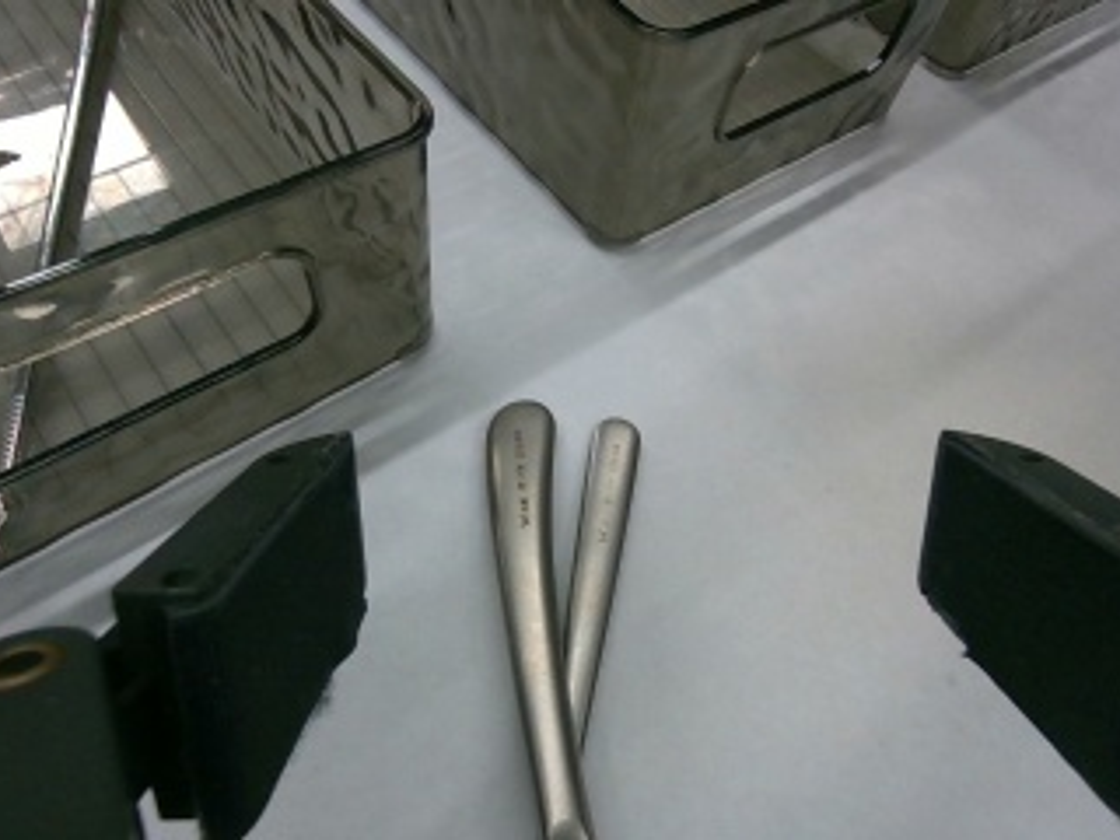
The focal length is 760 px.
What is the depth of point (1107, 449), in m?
0.23
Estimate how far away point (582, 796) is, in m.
0.16
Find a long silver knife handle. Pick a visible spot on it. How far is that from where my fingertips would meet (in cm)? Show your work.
Where the fingertips would meet: pixel (648, 470), depth ≈ 11.4 cm
Long silver knife handle: pixel (617, 439), depth ≈ 20.9 cm
Forward = object depth − fingertip depth = 20.9 − 11.4 = 9.5 cm
Right of the fingertips ≈ 0.0 cm
Down from the fingertips ≈ -0.2 cm
Total distance = √(forward² + right² + down²) = √(9.5² + 0.0² + (-0.2)²) = 9.5 cm
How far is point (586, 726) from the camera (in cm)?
17.2
